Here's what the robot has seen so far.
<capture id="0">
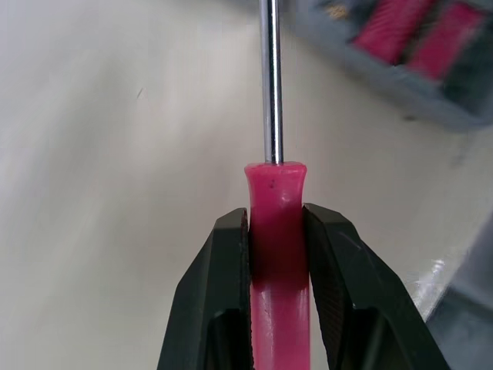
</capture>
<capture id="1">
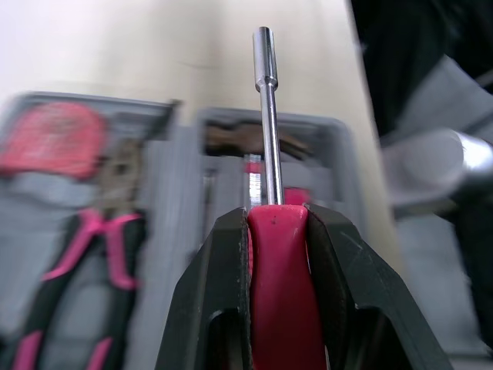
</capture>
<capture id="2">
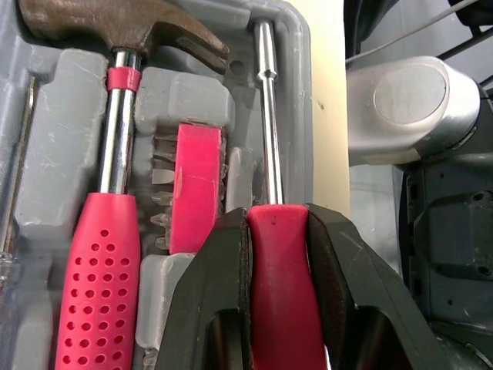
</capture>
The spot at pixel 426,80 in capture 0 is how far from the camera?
It's 14.9 centimeters away.

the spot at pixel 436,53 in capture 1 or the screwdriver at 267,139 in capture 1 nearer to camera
That would be the screwdriver at 267,139 in capture 1.

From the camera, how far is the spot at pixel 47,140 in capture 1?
19.1 centimeters, roughly.

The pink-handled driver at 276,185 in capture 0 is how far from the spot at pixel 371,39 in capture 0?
I get 11.0 centimeters.

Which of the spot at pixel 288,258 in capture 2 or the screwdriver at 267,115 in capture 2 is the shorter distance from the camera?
It looks like the spot at pixel 288,258 in capture 2 is nearer.

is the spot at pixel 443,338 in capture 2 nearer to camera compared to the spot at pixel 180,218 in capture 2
Nope.

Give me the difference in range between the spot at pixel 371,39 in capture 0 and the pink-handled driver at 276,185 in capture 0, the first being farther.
6.2 centimeters farther.

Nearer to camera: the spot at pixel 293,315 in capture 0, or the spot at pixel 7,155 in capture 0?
The spot at pixel 293,315 in capture 0 is closer.

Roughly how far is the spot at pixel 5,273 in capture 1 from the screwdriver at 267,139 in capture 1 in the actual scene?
It comes to 15.8 centimeters.

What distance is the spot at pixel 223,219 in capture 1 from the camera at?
Roughly 8.8 centimeters.

